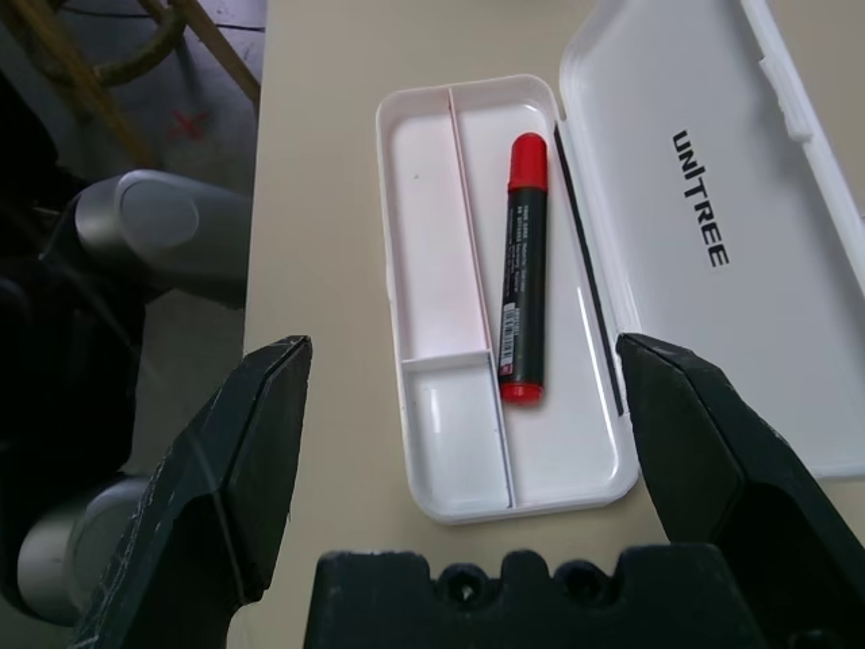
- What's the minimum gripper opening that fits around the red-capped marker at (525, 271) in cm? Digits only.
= 1.7
